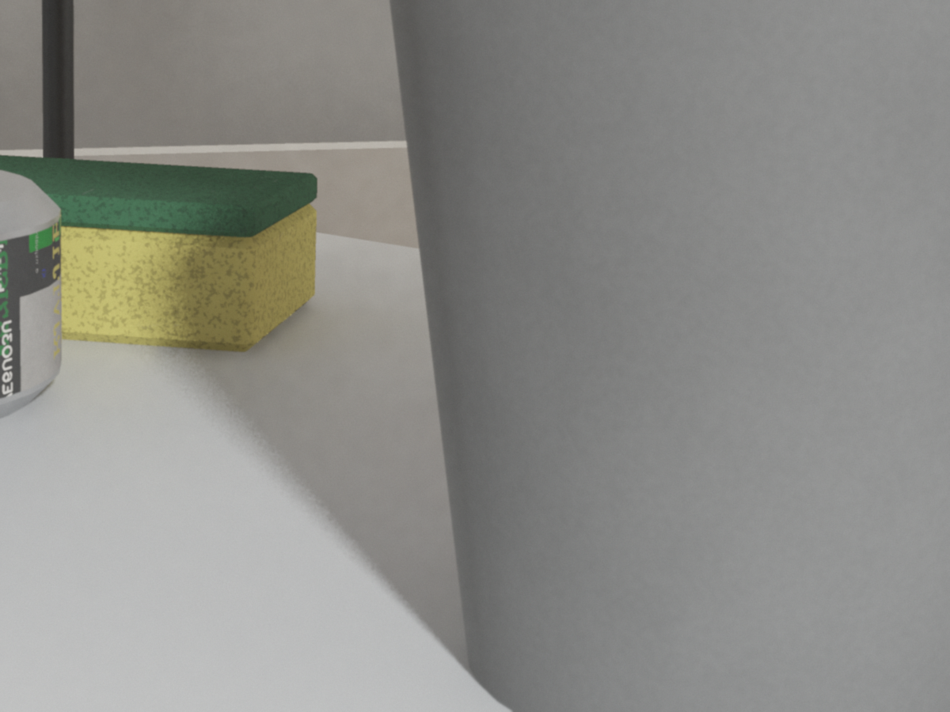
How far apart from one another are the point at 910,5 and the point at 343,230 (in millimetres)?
550

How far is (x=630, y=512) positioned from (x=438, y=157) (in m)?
0.039

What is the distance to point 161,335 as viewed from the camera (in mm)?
357

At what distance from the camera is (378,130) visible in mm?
3352

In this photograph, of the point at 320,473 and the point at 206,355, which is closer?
the point at 320,473

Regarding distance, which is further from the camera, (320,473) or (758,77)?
(320,473)

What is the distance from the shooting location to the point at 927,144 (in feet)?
0.532

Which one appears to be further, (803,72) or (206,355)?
(206,355)

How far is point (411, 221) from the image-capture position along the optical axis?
0.715m

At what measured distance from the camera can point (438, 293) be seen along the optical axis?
7.49 inches

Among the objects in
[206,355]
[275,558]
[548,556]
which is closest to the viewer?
[548,556]

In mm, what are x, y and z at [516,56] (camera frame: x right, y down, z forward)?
(4, -27, 169)

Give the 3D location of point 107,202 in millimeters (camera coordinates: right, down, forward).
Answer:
(-69, -29, 353)

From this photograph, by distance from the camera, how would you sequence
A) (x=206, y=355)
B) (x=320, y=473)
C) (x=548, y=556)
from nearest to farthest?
(x=548, y=556) → (x=320, y=473) → (x=206, y=355)

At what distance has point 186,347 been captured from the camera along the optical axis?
0.359 meters

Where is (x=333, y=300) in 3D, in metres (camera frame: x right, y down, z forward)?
(-0.031, -0.012, 0.413)

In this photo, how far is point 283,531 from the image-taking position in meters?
0.252

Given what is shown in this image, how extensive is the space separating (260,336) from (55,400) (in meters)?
0.055

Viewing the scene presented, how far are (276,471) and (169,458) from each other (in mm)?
17

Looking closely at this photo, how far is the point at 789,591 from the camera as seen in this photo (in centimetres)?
17.7

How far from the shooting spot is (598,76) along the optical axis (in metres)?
0.164

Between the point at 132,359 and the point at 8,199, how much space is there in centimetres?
5.6

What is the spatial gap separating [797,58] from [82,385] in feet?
0.643
